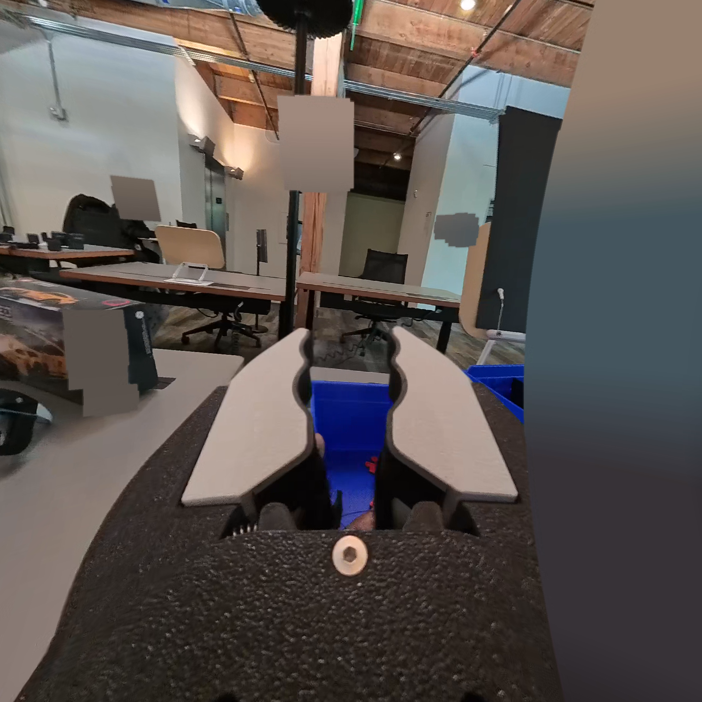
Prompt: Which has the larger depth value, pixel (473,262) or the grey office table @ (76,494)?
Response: pixel (473,262)

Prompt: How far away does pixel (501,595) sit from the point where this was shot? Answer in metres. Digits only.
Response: 0.05

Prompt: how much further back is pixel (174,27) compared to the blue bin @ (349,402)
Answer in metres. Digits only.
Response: 3.12

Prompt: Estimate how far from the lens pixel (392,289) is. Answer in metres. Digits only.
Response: 2.04

